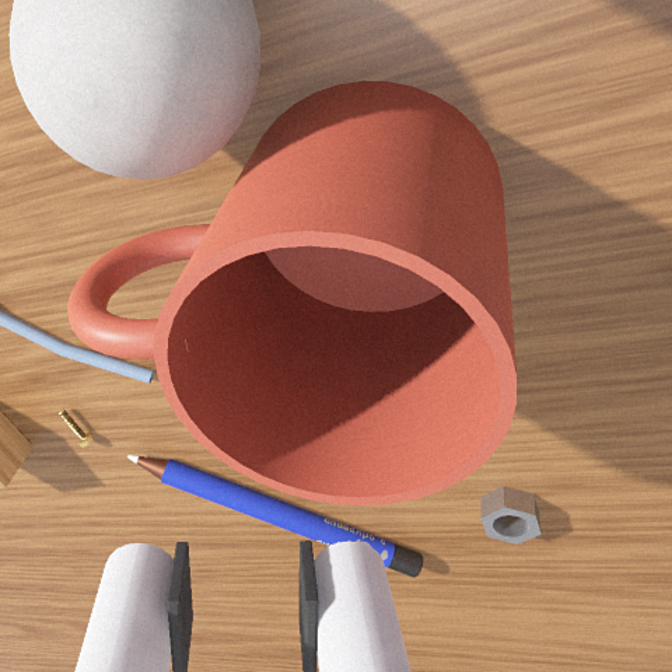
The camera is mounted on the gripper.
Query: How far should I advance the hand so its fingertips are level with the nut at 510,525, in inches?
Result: Approx. 4.6 in
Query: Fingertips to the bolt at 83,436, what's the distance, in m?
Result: Approx. 0.187 m
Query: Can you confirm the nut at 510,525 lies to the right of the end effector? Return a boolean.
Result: True
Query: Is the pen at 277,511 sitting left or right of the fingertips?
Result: Right
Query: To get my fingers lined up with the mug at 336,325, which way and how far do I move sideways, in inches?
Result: Right 1.1 in
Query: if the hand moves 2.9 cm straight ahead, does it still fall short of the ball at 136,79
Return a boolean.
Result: True
